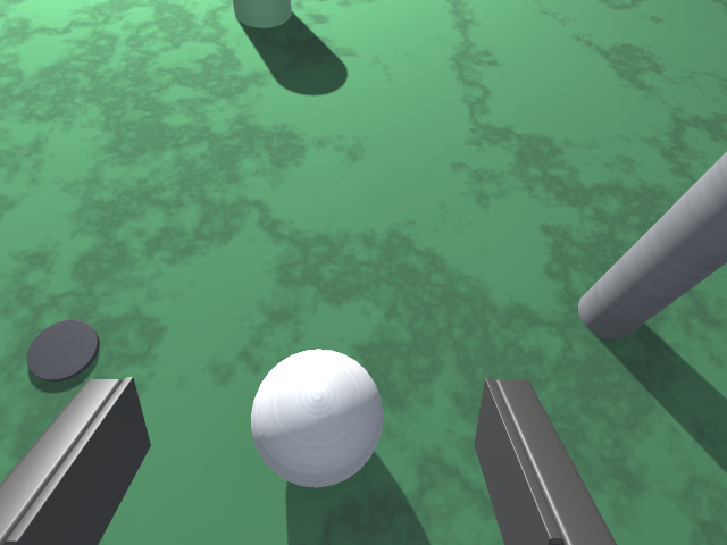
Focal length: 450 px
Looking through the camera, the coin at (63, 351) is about 16 centimeters away.
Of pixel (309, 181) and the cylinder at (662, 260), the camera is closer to the cylinder at (662, 260).
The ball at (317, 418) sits 12 centimeters from the camera.
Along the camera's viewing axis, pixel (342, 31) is 29 centimeters out.
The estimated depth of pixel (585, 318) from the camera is 18 centimeters.
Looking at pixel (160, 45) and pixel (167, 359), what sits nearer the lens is pixel (167, 359).
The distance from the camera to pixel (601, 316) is 17 centimeters.
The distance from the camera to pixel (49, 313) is 17 centimeters.
